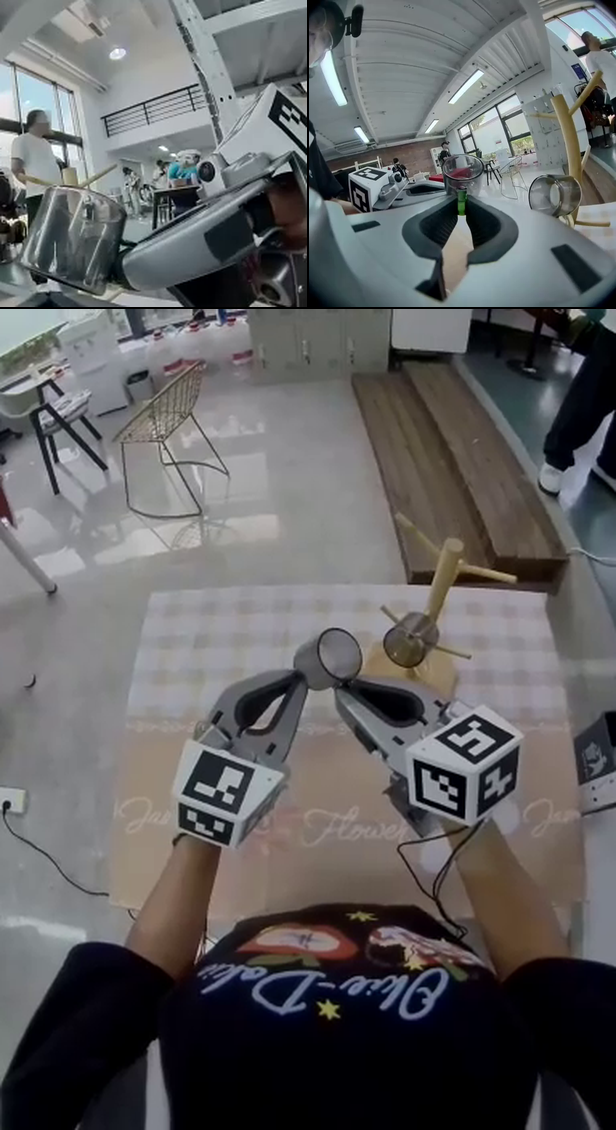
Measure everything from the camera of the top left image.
Camera-to-cup near 71,237 range? I need it in meters.

0.10

Camera-to-surface at 7,230 range? I need it in meters.

2.27

Camera-to-surface at 101,22 range? I need it in meters.

5.39

